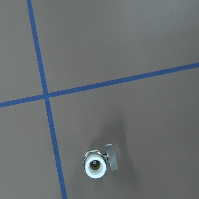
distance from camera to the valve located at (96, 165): 32.8 cm
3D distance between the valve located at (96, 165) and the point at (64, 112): 13.5 cm
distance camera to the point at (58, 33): 42.5 cm
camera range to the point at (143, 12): 44.4 cm
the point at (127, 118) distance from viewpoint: 41.4 cm
